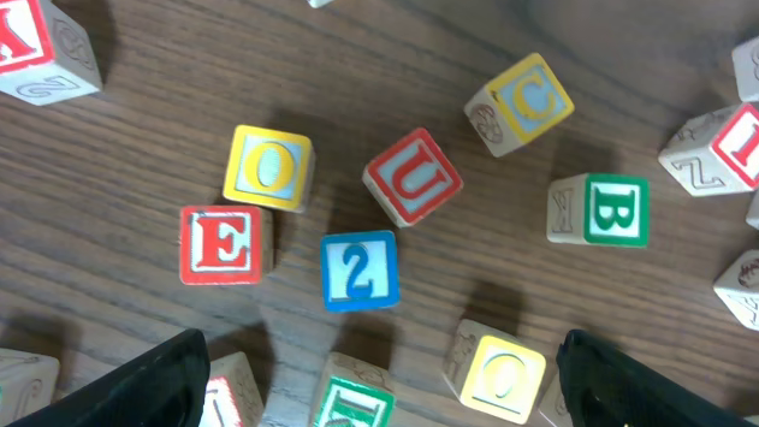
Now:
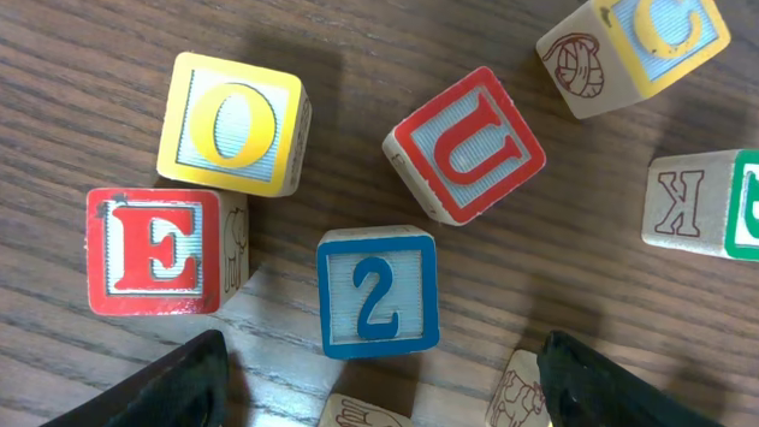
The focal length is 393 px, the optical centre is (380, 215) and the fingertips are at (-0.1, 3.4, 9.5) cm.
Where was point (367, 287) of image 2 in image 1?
[352, 265]
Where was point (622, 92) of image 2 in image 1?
[511, 140]
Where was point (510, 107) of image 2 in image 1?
[438, 151]
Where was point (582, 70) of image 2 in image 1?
[490, 126]
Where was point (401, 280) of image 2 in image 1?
[373, 260]
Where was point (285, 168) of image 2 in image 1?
[300, 192]
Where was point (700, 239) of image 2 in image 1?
[573, 233]
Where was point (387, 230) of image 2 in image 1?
[365, 230]
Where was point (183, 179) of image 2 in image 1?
[238, 200]
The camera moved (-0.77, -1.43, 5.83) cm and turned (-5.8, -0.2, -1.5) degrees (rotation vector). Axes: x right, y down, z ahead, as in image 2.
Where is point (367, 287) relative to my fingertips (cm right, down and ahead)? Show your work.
Same point in image 1: (352, 265)
Lens distortion: small
Corrected for the turn = (352, 265) rotated by (5.8, 0.2, 1.5) degrees = (353, 224)
Parallax in y = 224 - 287 = -63 px
Pixels from centre = 224 - 215 = 9 px
Depth = (focal length * move down - pixels from centre * move ahead) / parallax = (393 * (-1.43) - 9 * 5.83) / (-63) = (-561.99 - 52.47) / (-63) = -614.46 / (-63) = 9.8 cm
Right of the camera = (x - centre x) * depth / focal length = (367 - 380) * 9.8 / 393 = -0.3 cm
Down from the camera = (y - centre y) * depth / focal length = (287 - 215) * 9.8 / 393 = 1.8 cm
From the fingertips = (right, down, depth) - fingertips = (-0.3, 1.8, 9.8) - (-0.1, 3.4, 9.5) = (-0.2, -1.6, 0.3) cm
Would the fingertips close on that exact spot? maybe
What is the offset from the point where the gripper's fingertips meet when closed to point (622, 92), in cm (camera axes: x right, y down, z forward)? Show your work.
Same point in image 1: (511, 140)
Lens distortion: small
Corrected for the turn = (511, 140) rotated by (5.8, 0.2, 1.5) degrees = (518, 101)
Parallax in x = 518 - 622 = -104 px
Pixels from centre = 518 - 380 = 138 px
Depth = (focal length * move right - pixels from centre * move ahead) / parallax = (393 * (-0.77) - 138 * 5.83) / (-104) = (-302.61 - 804.54) / (-104) = -1107.15 / (-104) = 10.6 cm
Right of the camera = (x - centre x) * depth / focal length = (622 - 380) * 10.6 / 393 = 6.5 cm
Down from the camera = (y - centre y) * depth / focal length = (92 - 215) * 10.6 / 393 = -3.3 cm
From the fingertips = (right, down, depth) - fingertips = (6.5, -3.3, 10.6) - (-0.1, 3.4, 9.5) = (6.6, -6.7, 1.1) cm
Would the fingertips close on that exact spot? no
